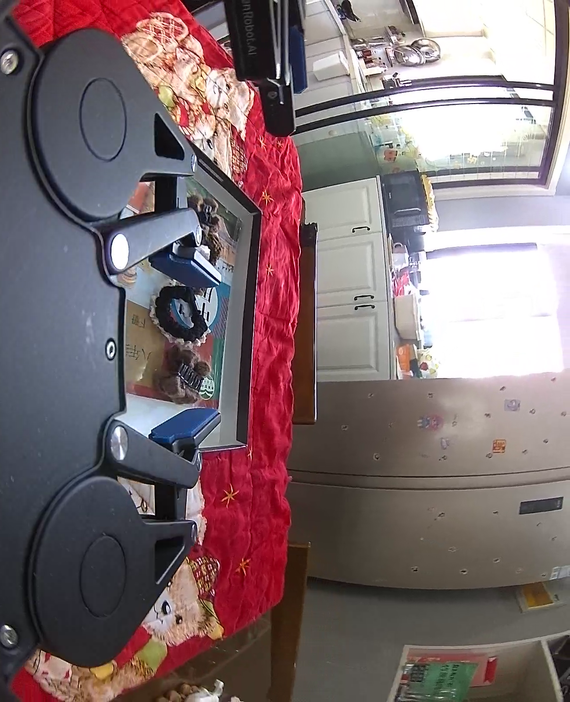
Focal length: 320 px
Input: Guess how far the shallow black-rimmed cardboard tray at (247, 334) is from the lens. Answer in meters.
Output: ~0.40m
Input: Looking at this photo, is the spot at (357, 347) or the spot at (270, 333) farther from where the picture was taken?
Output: The spot at (357, 347)
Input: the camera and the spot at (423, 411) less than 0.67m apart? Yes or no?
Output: No
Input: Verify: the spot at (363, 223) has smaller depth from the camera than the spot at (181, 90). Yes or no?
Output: No
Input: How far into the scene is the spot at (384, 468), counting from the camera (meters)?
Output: ~1.22m
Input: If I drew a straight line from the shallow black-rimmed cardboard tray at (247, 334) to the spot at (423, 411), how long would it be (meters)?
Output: ~1.02m
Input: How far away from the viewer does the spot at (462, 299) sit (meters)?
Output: ~2.01m
